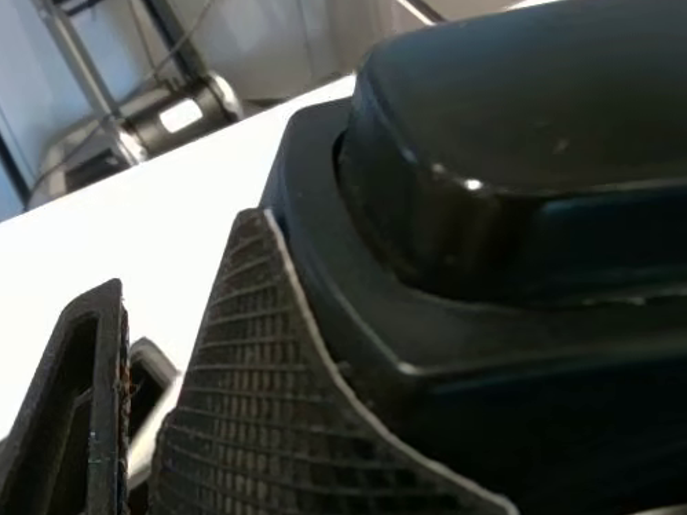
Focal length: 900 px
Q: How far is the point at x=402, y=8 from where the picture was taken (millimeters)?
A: 1423 millimeters.
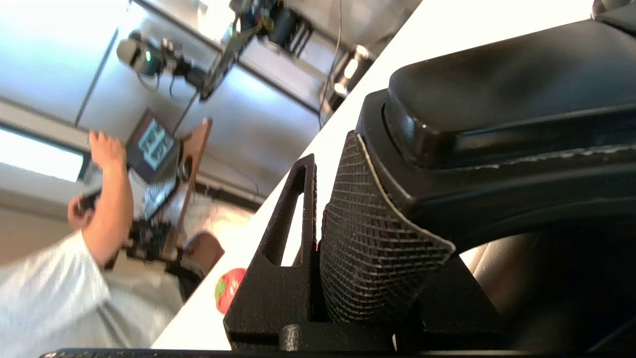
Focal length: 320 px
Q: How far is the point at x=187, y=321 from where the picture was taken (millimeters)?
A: 632 millimeters.
